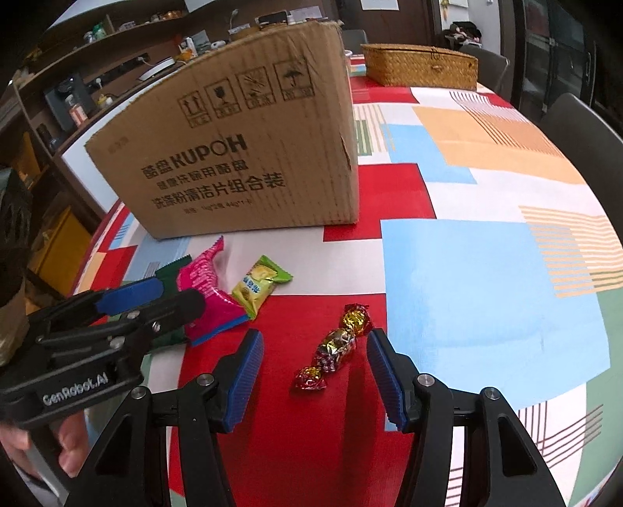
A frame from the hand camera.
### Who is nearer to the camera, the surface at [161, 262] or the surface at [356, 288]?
Closer: the surface at [356, 288]

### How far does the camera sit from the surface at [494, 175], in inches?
The depth is 7.8 in.

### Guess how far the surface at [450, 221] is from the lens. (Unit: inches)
Roughly 7.0 in.

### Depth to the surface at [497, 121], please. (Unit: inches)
The surface at [497, 121] sits about 10.4 in away.

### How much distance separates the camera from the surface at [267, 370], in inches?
Its depth is about 5.7 in.

